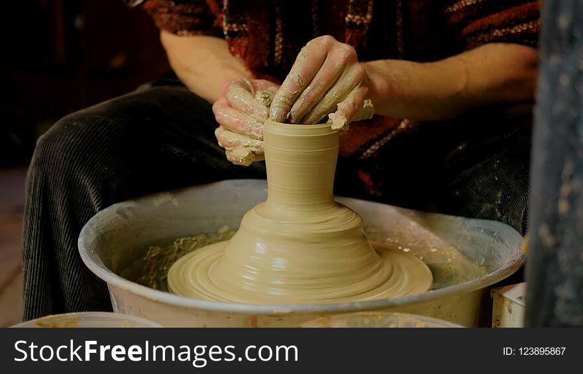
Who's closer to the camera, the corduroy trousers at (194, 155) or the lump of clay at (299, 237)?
Checking the corduroy trousers at (194, 155) against the lump of clay at (299, 237), the one with less depth is the lump of clay.
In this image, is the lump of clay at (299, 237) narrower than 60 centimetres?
yes
